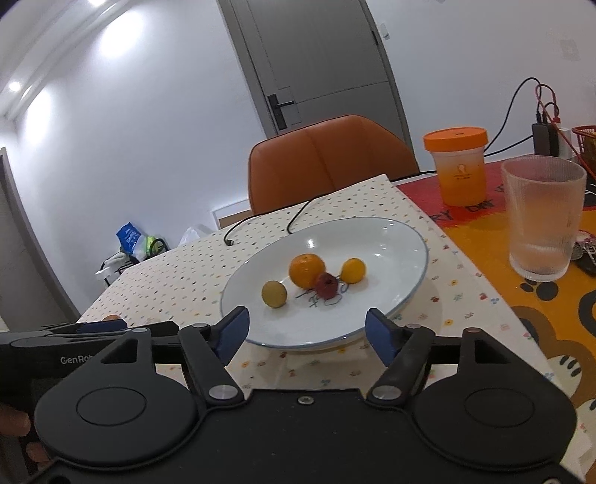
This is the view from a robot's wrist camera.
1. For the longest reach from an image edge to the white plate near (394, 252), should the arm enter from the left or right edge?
left
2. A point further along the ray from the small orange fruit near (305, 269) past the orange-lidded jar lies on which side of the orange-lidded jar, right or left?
right
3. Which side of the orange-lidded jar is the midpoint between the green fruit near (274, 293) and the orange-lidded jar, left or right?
left
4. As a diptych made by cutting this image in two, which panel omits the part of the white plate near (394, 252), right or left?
left
